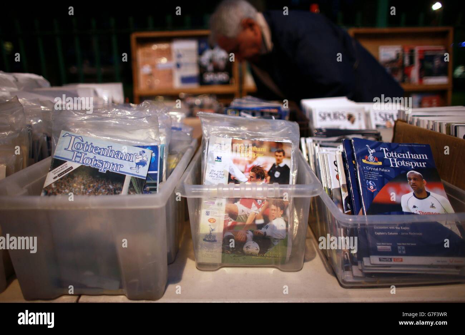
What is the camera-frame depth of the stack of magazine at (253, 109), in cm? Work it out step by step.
Edges: (228, 106), (289, 111)
Actual span across the view ≈ 25.1 cm
Span in the image = sqrt((289 - 228)^2 + (111 - 106)^2) = 61 px
Focal length ≈ 290 px
Depth = focal length * actual span / span in the image = 290 * 25.1 / 61 = 119.3 cm
